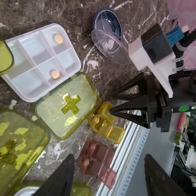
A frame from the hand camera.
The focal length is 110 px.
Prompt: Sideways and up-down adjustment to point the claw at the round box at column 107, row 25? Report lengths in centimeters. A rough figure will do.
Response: 0 cm left and 11 cm up should do it.

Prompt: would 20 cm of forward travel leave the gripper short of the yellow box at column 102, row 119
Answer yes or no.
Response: no

